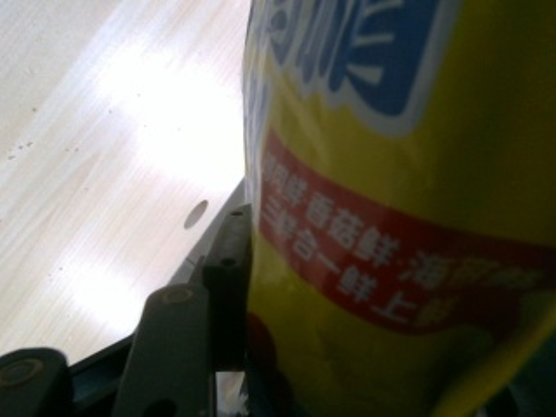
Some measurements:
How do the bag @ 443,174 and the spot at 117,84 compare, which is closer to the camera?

I'd say the bag @ 443,174.

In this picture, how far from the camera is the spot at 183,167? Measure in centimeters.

About 42.2 cm.

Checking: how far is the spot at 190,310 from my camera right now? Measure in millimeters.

Depth: 71 mm.

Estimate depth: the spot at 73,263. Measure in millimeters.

Approximately 354 mm.

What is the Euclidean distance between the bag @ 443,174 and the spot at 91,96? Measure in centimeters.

Just about 25.0 cm.

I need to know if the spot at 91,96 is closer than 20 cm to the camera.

No.

